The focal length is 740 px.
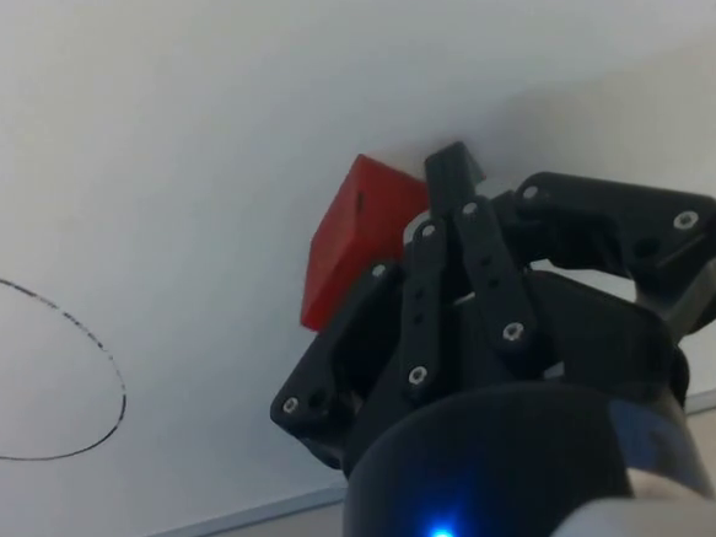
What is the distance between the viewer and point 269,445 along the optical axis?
0.421 metres

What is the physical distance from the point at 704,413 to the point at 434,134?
22.3 cm

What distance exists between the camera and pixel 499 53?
0.258 m

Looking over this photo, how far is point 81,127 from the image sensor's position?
0.287 meters

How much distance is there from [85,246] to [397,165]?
0.141 metres

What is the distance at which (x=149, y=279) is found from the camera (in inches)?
13.32

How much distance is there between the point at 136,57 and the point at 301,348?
157mm

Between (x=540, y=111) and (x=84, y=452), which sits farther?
(x=84, y=452)

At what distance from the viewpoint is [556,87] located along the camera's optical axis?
26.5 cm

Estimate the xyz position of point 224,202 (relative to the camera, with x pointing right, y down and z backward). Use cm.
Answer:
(-5.5, -2.7, -30.6)

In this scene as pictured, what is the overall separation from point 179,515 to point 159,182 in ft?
0.861

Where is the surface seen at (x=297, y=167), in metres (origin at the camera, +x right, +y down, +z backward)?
(-0.024, -0.039, -0.294)

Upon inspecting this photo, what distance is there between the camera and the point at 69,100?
0.919 feet

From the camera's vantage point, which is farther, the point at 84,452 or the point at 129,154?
the point at 84,452

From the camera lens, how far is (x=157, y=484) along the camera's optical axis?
1.489 feet

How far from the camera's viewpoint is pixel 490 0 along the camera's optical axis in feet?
0.807

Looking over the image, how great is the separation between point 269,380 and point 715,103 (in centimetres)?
23.7

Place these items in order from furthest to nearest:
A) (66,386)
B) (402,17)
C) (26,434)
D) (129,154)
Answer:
(26,434) > (66,386) > (129,154) > (402,17)

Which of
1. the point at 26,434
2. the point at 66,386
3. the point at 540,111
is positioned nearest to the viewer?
the point at 540,111

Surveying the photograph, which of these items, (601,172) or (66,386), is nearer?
(601,172)

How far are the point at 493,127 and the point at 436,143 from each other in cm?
2.2

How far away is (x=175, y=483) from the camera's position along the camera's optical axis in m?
0.452

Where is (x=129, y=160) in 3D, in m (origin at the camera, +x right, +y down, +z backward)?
(-0.089, -0.042, -0.296)
